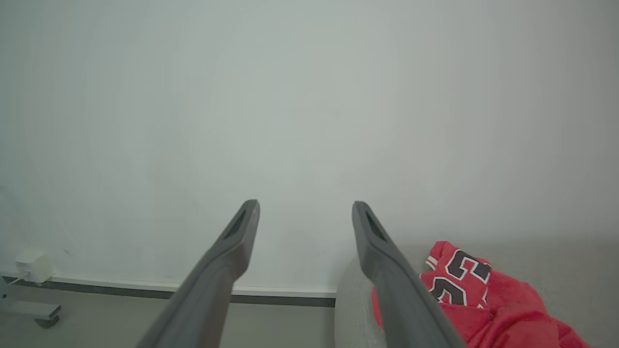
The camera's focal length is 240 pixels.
jersey pixel: 464,284
depth reading for pixel 533,177: 0.54m.
pixel 394,90 observed depth: 0.50m.
